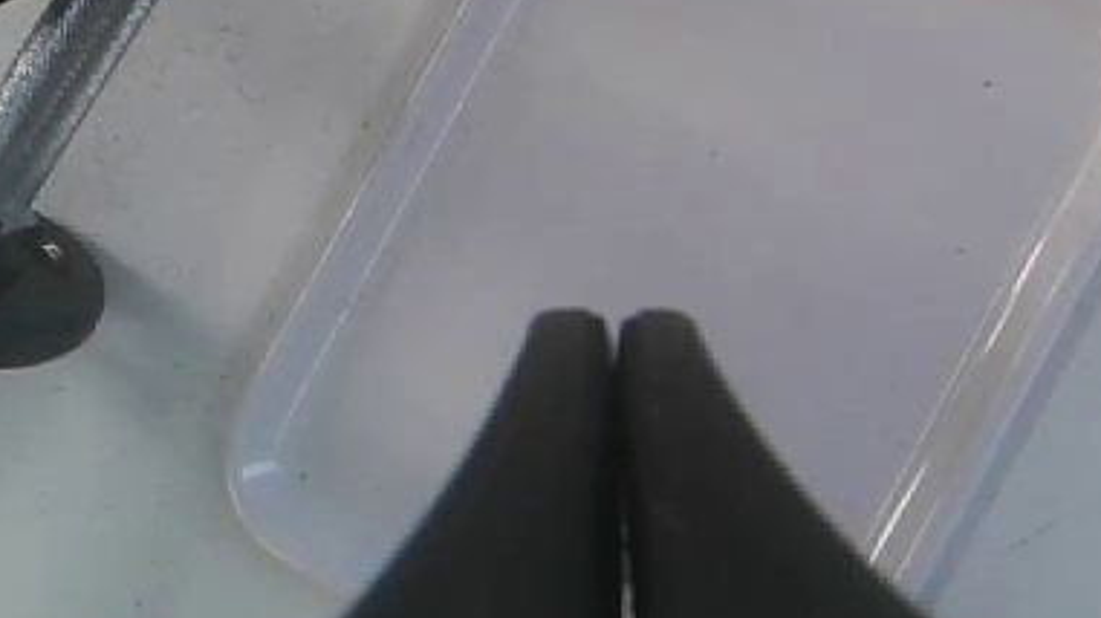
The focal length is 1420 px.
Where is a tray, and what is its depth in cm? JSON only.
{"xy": [822, 73], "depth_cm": 43.3}
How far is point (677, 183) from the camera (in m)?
0.435
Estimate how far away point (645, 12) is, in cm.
44.8
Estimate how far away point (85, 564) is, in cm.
44.6
